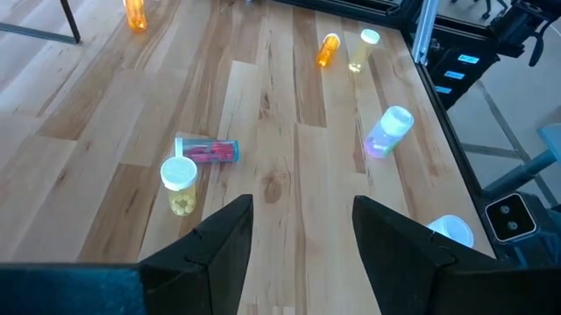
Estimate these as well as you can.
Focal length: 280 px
* **lens-to-point at (519,76) distance:** 246.7 cm
* **the point at (225,37) observed depth:** 43.6 cm
* **the point at (157,73) vs the point at (46,103) nearer:** the point at (46,103)
* **the point at (162,213) vs the point at (60,38) nearer:** the point at (162,213)
* **the point at (128,132) camera distance:** 30.0 cm
